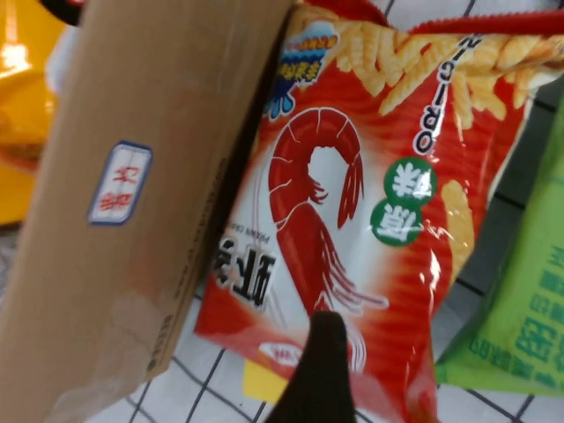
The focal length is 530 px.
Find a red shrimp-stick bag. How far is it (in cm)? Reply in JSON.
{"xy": [390, 128], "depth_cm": 22.5}
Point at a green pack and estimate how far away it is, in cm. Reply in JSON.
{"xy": [509, 347], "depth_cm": 24.2}
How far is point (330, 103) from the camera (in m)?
0.245
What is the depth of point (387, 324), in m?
0.226
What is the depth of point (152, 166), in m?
0.253
